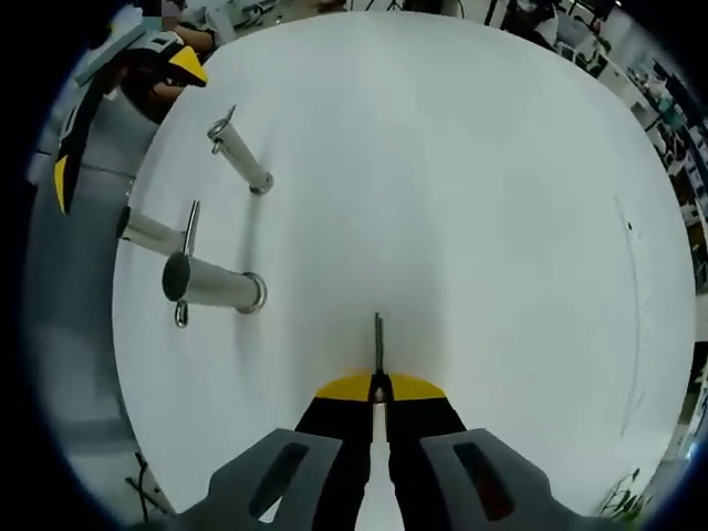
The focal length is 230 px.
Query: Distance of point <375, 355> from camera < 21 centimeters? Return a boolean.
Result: True
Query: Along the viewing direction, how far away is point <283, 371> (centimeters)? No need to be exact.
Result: 12
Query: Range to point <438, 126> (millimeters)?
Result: 152
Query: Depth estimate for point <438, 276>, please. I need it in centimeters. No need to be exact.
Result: 13
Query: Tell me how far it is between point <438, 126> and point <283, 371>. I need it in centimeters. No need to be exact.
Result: 20
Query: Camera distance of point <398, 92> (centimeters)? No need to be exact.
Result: 16
